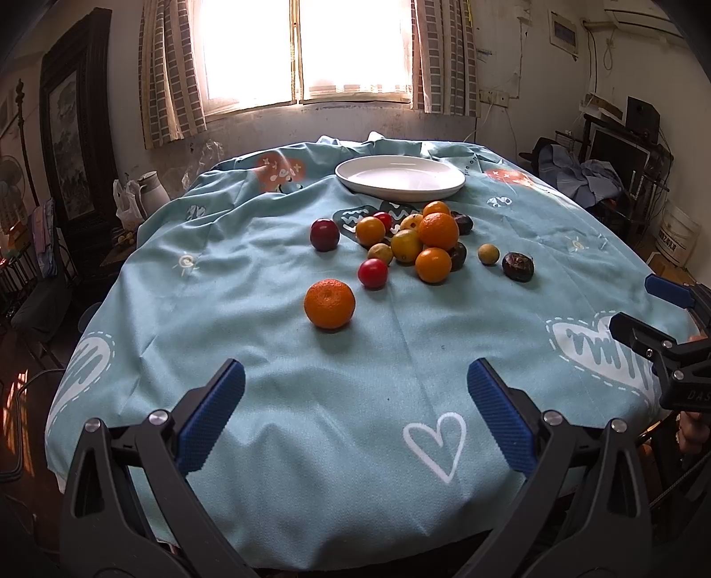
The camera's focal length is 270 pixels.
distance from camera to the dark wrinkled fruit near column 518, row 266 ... 0.280 meters.
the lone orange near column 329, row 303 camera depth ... 0.227 meters.
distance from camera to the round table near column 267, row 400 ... 0.183 meters.
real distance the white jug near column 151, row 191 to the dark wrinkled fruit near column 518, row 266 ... 1.160 meters.
